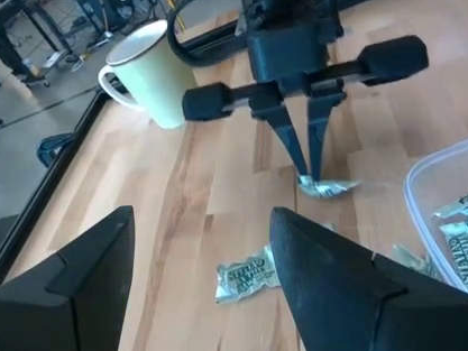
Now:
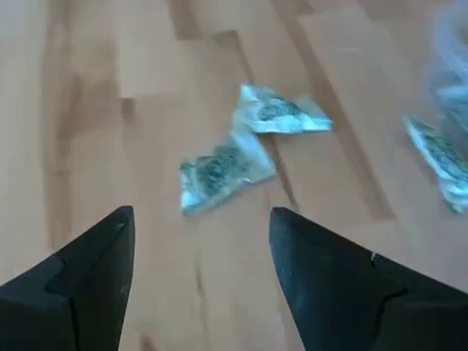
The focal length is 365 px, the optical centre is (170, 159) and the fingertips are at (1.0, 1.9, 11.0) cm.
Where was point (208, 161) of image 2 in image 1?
[240, 266]
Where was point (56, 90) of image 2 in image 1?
[170, 205]
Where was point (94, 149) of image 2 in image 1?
[183, 250]
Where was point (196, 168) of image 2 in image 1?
[229, 271]
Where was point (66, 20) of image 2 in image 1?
[188, 157]
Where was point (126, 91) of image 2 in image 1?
[210, 209]
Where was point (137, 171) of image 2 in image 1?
[202, 268]
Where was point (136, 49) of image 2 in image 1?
[225, 179]
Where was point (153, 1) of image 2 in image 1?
[246, 144]
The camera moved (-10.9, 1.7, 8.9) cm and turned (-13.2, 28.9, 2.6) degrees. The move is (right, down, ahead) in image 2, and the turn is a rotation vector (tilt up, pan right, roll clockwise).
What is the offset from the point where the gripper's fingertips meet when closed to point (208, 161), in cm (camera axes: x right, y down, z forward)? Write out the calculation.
In image 1: (240, 266)
Lens distortion: small
Corrected for the turn = (240, 266) rotated by (13.2, -28.9, -2.6) degrees = (54, 180)
Parallax in x = 54 - 208 = -154 px
Pixels from centre = 54 - 170 = -116 px
Depth = (focal length * move right - pixels from centre * move ahead) / parallax = (365 * (-10.9) - (-116) * 8.9) / (-154) = (-3978.5 - (-1032.4)) / (-154) = -2946.1 / (-154) = 19.1 cm
Right of the camera = (x - centre x) * depth / focal length = (208 - 170) * 19.1 / 365 = 2.0 cm
Down from the camera = (y - centre y) * depth / focal length = (161 - 159) * 19.1 / 365 = 0.1 cm
Offset = (right, down, depth) - fingertips = (2.0, 0.1, 19.1) - (1.0, 1.9, 11.0) = (1.0, -1.8, 8.1) cm
Would closing now pinch that exact spot? no
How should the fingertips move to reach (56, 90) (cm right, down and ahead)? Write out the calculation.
In image 1: (170, 205)
Lens distortion: small
Corrected for the turn = (170, 205) rotated by (13.2, -28.9, -2.6) degrees = (-32, 124)
Parallax in x = -32 - 56 = -88 px
Pixels from centre = -32 - 170 = -202 px
Depth = (focal length * move right - pixels from centre * move ahead) / parallax = (365 * (-10.9) - (-202) * 8.9) / (-88) = (-3978.5 - (-1797.8)) / (-88) = -2180.7 / (-88) = 24.8 cm
Right of the camera = (x - centre x) * depth / focal length = (56 - 170) * 24.8 / 365 = -7.7 cm
Down from the camera = (y - centre y) * depth / focal length = (90 - 159) * 24.8 / 365 = -4.7 cm
Offset = (right, down, depth) - fingertips = (-7.7, -4.7, 24.8) - (1.0, 1.9, 11.0) = (-8.7, -6.6, 13.8) cm
Would closing now pinch that exact spot? no
